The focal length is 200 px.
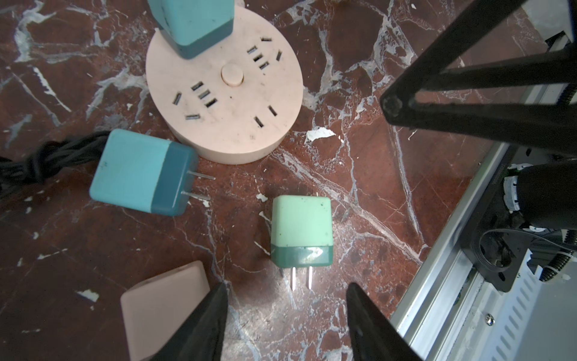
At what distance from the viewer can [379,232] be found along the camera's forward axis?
184 mm

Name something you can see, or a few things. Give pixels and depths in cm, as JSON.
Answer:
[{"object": "green plug", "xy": [301, 231], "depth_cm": 13.6}]

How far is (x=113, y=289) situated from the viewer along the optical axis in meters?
0.125

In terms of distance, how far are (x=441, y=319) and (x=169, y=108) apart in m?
0.278

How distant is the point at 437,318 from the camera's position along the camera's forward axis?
18.7 centimetres

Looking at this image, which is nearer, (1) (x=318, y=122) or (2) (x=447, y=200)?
(1) (x=318, y=122)

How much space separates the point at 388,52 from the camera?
0.713 feet

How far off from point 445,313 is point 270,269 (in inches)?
6.90

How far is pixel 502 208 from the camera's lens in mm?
216

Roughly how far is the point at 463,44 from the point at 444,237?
0.632ft

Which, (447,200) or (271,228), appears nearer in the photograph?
(271,228)

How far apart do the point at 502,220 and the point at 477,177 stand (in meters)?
0.047

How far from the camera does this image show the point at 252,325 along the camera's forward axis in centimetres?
14.4

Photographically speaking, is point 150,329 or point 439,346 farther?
point 439,346

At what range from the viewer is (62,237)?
12.2 cm

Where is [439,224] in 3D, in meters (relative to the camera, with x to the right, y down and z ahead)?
(0.156, 0.043, 0.205)

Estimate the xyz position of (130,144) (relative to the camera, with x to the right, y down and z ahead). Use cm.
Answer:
(-8.9, -1.9, 11.5)

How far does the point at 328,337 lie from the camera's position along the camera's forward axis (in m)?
0.158
